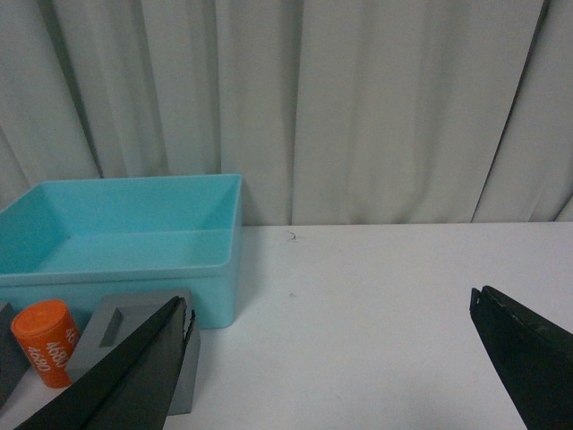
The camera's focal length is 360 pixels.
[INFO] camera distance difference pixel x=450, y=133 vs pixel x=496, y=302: 44.5 cm.
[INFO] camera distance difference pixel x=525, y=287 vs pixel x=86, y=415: 43.4 cm.
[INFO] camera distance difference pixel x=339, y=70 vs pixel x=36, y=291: 10.3 cm.
